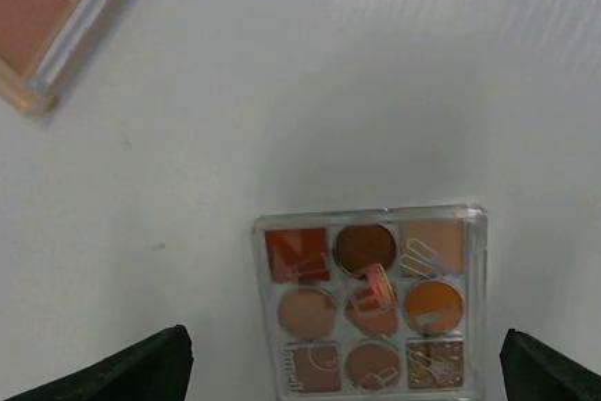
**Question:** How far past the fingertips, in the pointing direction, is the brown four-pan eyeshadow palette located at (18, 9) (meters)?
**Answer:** 0.067 m

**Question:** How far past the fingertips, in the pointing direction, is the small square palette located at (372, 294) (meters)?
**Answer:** 0.026 m

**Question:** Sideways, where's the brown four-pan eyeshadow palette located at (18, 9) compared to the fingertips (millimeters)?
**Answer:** left by 88 mm

